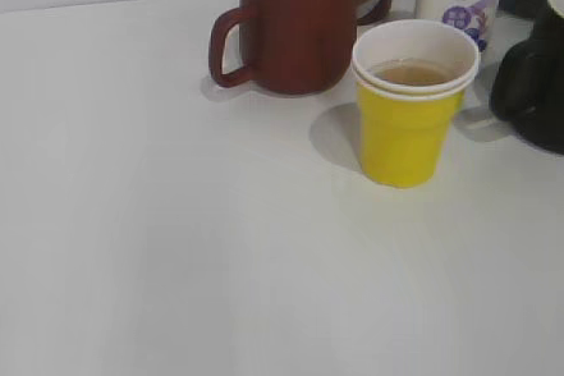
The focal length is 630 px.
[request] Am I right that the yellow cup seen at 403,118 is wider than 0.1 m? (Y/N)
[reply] N.
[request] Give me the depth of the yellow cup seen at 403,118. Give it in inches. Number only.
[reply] 14.2
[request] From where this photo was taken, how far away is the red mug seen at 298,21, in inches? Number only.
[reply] 17.2
